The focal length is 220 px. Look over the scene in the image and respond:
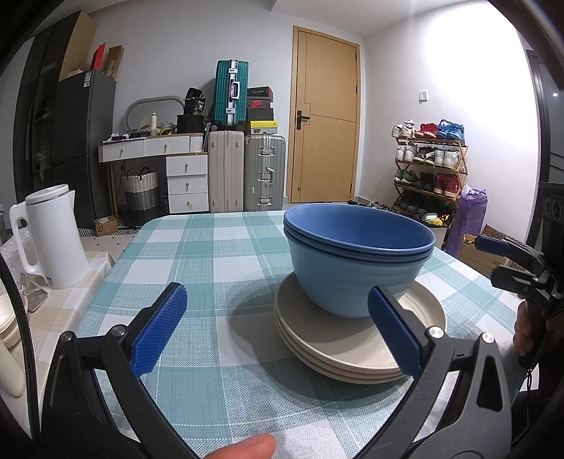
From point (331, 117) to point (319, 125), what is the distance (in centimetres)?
23.2

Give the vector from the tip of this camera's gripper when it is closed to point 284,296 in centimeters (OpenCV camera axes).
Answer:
(1.1, 6.5, 13.5)

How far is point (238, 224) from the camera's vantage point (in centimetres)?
61.1

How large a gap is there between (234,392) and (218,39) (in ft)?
9.65

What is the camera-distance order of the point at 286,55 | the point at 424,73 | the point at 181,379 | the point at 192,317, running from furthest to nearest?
the point at 286,55, the point at 424,73, the point at 192,317, the point at 181,379

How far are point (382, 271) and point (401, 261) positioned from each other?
2.1 centimetres

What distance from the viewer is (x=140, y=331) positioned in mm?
61

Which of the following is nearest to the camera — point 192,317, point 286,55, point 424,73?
point 192,317

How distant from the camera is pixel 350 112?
2.76 metres

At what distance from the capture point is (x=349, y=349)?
0.20 m

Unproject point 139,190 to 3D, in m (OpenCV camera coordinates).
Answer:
(-1.306, -0.276, 1.773)

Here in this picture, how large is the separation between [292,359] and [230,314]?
0.11 metres

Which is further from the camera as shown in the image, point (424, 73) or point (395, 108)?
point (395, 108)

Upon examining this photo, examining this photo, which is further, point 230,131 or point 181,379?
point 230,131

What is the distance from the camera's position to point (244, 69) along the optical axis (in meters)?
1.81

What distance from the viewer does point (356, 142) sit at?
2.94m

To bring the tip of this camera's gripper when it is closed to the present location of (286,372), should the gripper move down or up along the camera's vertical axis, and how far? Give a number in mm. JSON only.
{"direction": "down", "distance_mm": 129}

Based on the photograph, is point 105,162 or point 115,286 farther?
point 105,162

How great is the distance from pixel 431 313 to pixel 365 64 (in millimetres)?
3694

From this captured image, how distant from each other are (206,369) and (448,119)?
2630mm

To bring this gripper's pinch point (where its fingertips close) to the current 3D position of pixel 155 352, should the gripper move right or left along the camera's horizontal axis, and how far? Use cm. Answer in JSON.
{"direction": "left", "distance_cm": 4.9}

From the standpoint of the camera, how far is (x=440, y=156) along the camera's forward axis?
1516mm

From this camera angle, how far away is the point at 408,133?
183.8 cm

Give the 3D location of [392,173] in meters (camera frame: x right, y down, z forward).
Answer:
(1.532, -0.592, 2.495)

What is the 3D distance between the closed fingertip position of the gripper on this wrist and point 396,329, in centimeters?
7.8

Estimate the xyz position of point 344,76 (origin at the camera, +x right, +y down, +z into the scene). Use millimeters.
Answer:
(1005, -2077, 2548)

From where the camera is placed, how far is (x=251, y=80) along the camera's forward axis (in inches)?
85.85
